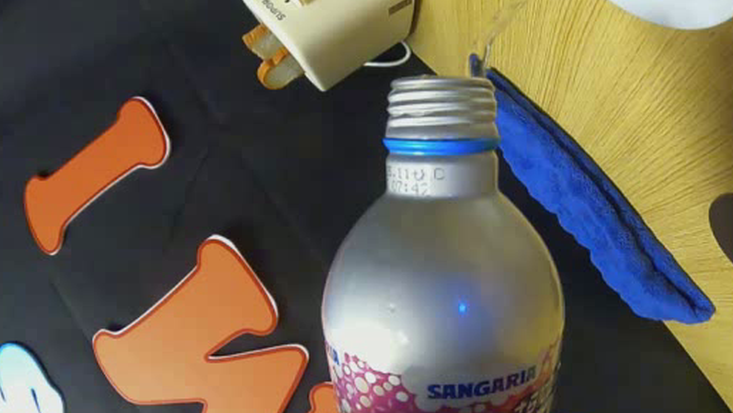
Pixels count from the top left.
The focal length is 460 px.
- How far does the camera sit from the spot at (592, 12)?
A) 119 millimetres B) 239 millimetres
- B
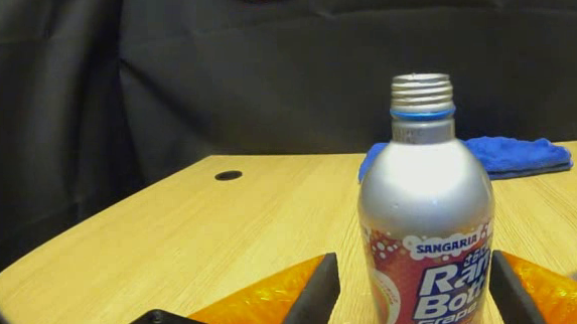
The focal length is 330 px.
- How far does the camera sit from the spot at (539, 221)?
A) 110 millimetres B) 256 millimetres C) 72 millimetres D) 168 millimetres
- B
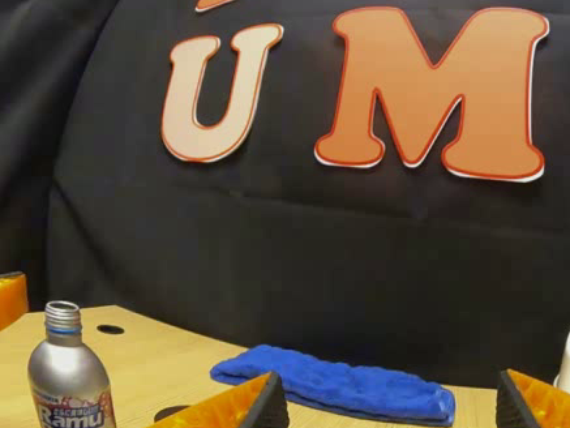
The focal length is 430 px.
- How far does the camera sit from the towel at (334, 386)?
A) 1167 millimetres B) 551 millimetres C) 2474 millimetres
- B
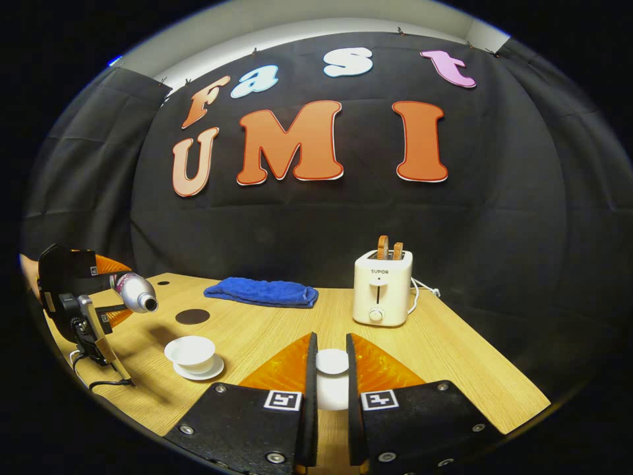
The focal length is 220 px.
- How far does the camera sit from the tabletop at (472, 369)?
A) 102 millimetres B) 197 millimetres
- B
